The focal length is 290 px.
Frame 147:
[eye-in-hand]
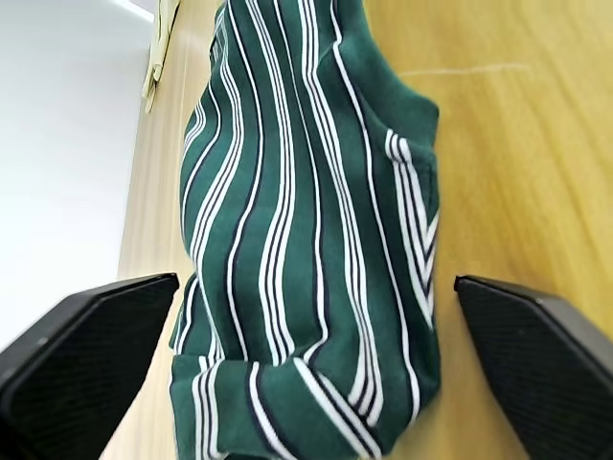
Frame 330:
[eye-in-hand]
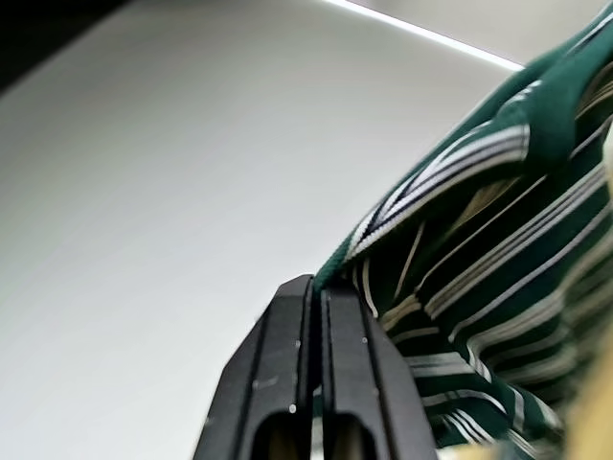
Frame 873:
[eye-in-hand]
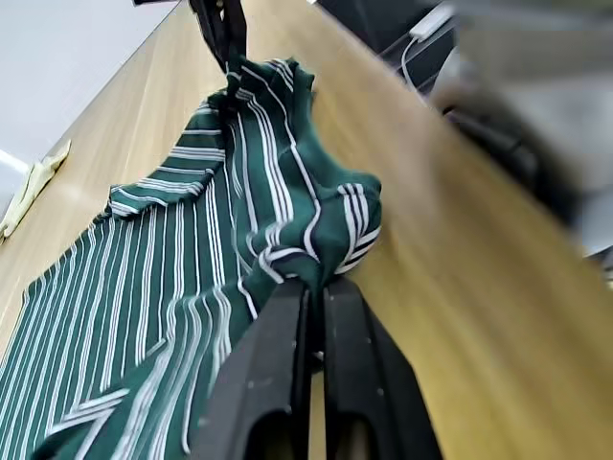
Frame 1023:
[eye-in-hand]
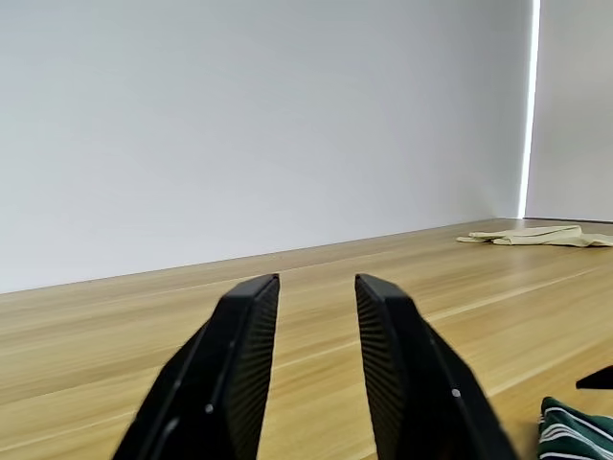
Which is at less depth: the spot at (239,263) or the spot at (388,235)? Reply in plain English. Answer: Looks like the spot at (239,263).
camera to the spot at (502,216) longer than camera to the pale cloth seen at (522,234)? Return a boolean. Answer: True
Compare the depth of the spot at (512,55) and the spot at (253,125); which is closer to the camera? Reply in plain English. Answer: The spot at (253,125) is closest.
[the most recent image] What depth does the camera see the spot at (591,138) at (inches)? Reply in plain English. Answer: The spot at (591,138) sits about 32.2in away.
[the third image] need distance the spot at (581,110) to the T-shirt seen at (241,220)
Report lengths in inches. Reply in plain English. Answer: Around 6.4in, point to point.
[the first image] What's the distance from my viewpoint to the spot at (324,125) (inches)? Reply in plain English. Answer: It's about 5.2in away.
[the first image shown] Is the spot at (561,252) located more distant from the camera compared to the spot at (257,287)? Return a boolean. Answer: False
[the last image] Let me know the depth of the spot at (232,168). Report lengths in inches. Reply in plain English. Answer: Looks like 24.3in.
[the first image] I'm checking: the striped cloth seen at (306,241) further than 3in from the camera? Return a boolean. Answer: True
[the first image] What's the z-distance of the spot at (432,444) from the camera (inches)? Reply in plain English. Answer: Approximately 3.6in.
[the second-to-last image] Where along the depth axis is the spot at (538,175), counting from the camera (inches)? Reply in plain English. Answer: It's about 5.1in away.
